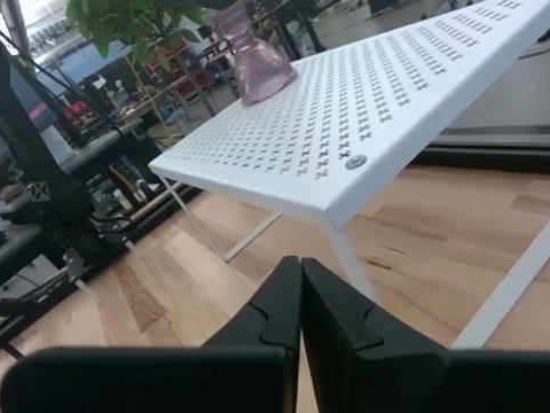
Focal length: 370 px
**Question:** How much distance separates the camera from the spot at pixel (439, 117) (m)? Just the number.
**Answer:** 0.177

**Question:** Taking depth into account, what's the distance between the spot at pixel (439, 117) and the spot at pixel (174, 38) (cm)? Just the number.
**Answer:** 56.2

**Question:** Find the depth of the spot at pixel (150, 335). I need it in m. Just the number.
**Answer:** 0.429

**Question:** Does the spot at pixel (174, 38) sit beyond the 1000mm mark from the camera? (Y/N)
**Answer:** N

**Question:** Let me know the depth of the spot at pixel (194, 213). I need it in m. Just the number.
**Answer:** 0.684

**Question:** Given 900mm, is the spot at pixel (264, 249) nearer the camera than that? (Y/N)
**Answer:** Y

